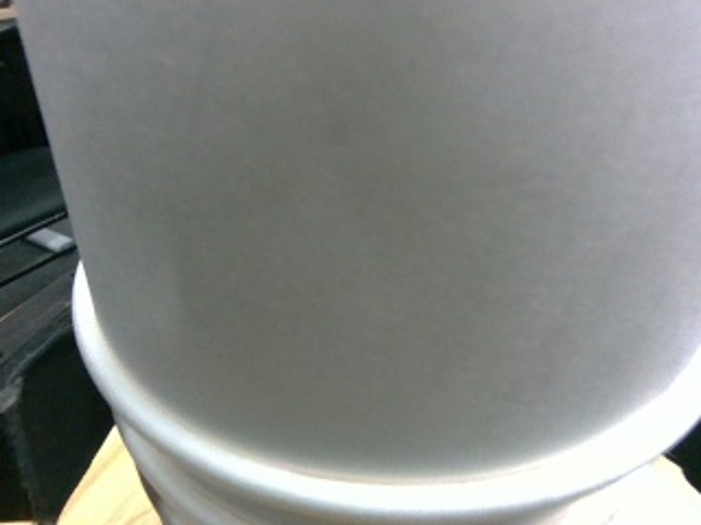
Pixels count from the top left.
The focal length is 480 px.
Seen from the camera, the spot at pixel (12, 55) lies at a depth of 0.822 metres.
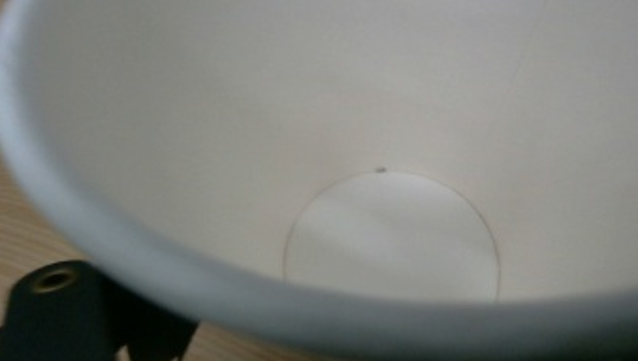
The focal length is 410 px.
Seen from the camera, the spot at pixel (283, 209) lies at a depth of 0.110 metres.
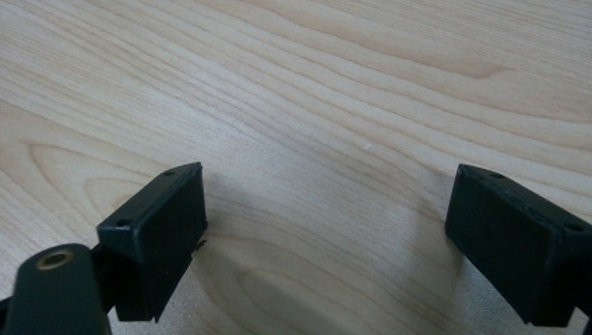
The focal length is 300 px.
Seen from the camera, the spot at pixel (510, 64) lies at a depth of 0.137 metres.
